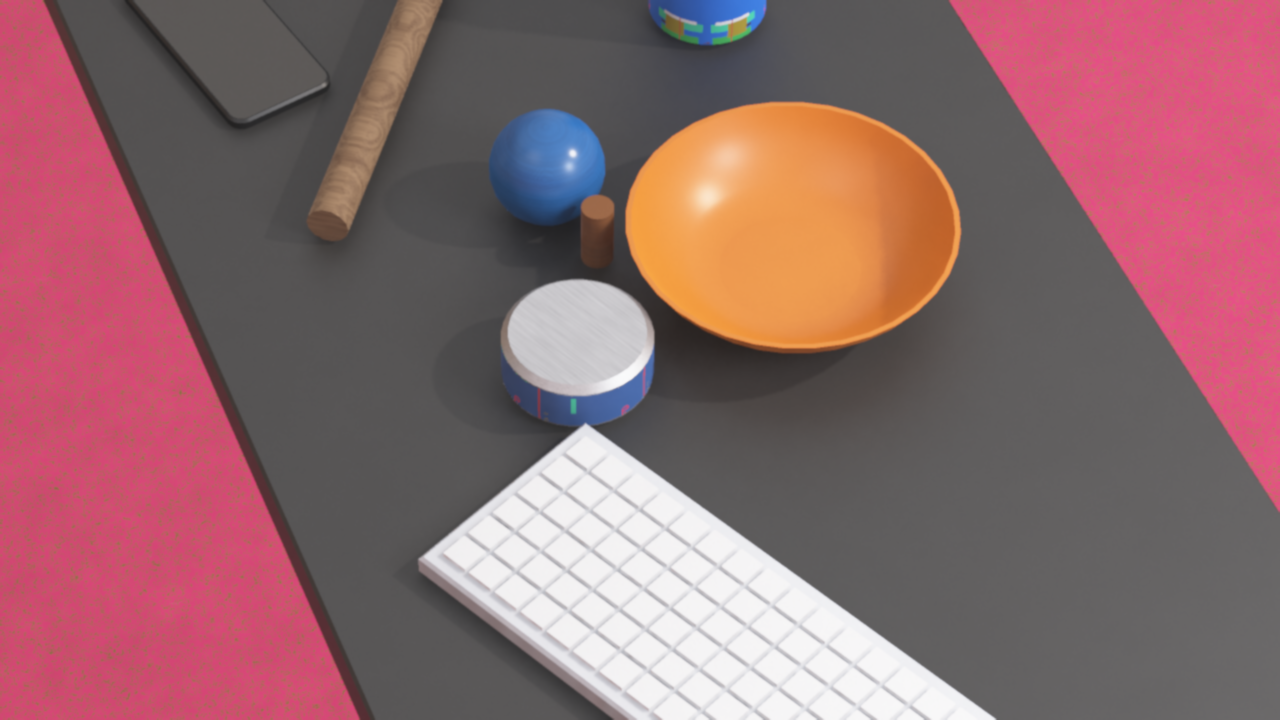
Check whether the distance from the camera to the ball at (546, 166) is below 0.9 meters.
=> Nope.
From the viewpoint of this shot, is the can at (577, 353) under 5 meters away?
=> Yep.
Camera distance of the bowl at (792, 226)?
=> Measured from the camera, the bowl at (792, 226) is 2.34 meters away.
